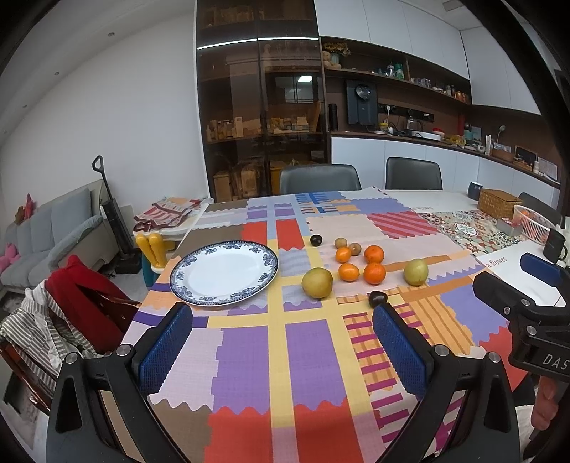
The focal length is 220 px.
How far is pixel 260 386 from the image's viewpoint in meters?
0.21

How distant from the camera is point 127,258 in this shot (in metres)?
1.74

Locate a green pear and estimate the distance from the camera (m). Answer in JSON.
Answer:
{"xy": [416, 271], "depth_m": 0.329}

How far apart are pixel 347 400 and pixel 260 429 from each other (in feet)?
0.33

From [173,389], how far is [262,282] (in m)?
0.23

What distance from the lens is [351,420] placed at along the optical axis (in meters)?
0.17

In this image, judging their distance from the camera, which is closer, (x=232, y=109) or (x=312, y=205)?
(x=312, y=205)

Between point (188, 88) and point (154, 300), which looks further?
point (188, 88)

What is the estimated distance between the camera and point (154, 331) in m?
0.08

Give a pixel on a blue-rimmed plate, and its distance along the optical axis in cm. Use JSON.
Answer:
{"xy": [224, 272], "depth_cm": 41.9}

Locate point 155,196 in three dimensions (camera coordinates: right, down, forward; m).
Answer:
(-1.127, -0.412, 1.688)

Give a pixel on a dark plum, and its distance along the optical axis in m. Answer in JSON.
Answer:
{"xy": [316, 239], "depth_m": 0.484}

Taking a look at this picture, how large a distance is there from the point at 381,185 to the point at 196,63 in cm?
152.8

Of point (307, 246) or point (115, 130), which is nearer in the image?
point (307, 246)

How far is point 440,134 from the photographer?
1368mm

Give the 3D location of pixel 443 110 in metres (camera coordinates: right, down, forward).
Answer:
(1.653, -1.347, 1.478)

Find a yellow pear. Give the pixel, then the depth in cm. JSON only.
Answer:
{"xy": [317, 282], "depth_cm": 32.5}

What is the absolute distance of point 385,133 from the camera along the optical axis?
1.45 meters

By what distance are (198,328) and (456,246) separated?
606mm

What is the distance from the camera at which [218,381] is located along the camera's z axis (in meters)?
0.22

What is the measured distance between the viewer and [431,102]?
1.45m
